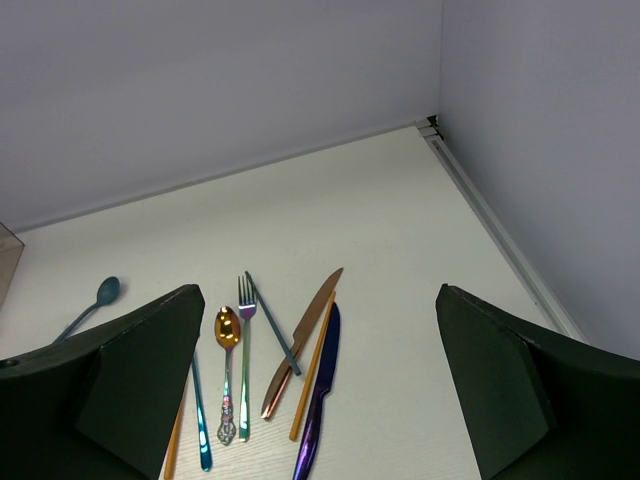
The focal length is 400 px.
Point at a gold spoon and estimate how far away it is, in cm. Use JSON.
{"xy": [227, 324], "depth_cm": 49.5}
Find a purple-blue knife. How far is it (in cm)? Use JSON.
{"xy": [332, 339], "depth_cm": 47.2}
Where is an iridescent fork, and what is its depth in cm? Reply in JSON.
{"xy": [245, 290], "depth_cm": 54.6}
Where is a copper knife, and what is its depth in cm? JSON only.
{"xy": [310, 319], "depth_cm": 49.6}
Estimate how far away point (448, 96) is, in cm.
67.6
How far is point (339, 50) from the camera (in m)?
0.63
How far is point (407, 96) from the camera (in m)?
0.72
